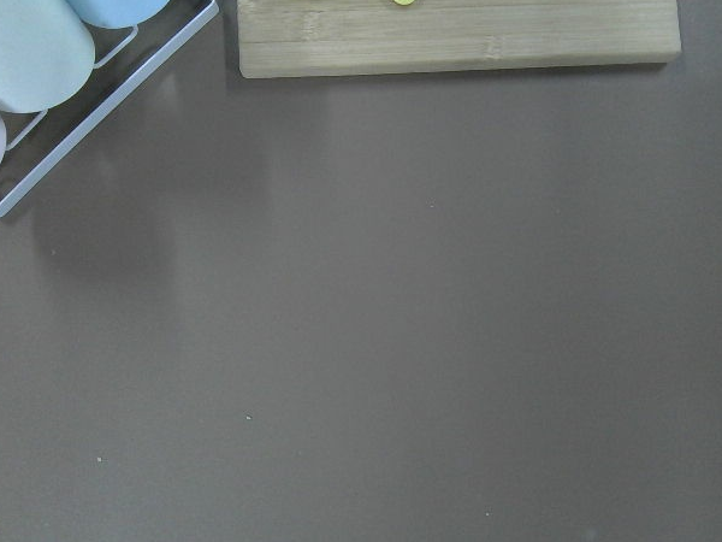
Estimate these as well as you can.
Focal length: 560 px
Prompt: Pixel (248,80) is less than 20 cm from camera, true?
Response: no

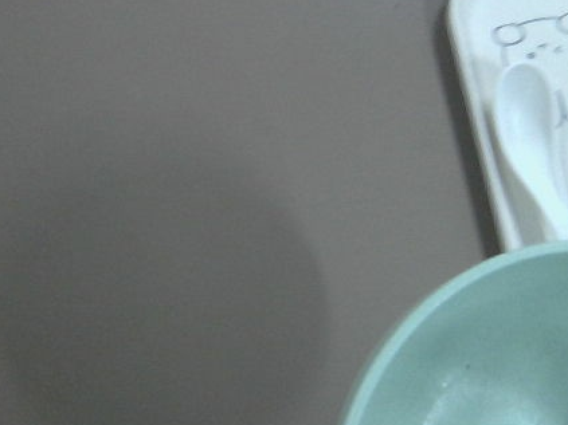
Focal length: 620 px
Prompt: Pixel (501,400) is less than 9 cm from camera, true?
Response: no

